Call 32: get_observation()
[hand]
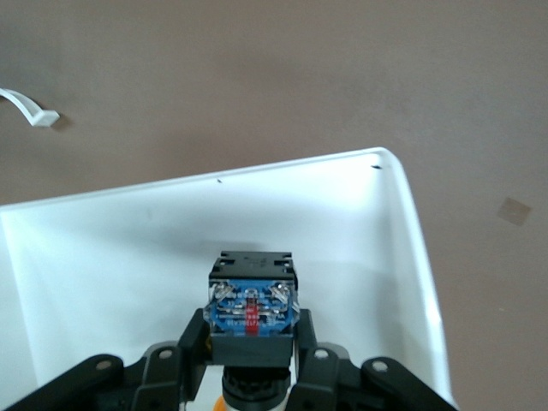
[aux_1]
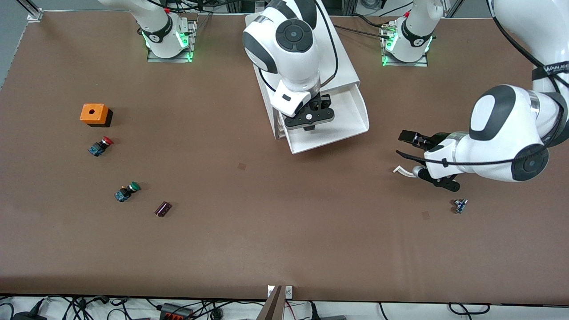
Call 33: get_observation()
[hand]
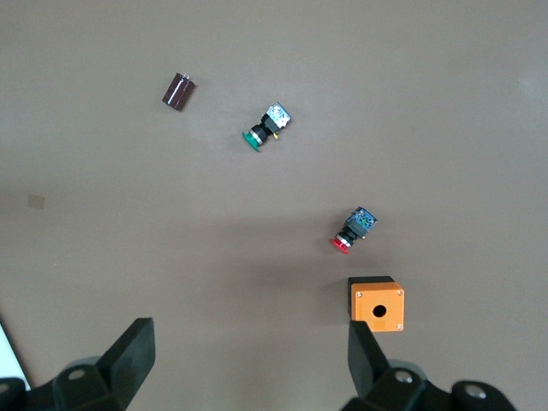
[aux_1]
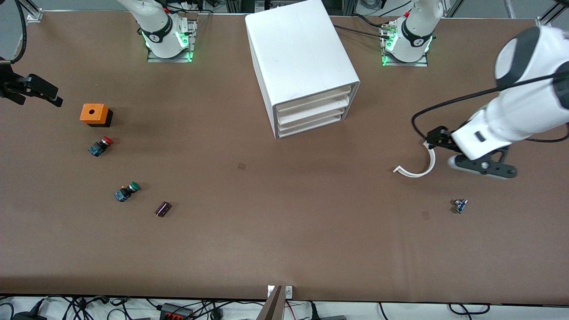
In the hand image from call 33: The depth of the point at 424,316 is 59.4 centimeters.
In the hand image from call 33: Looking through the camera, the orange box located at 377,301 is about 52.5 centimeters away.
